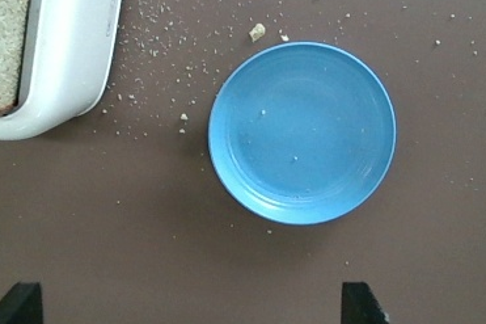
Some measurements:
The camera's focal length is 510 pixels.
I'm about to grab the blue plate. How wide is it?
(a) 19.6cm
(b) 11.3cm
a

From where this photo was taken, how far away is the blue plate?
(a) 55.2cm
(b) 111.3cm
a

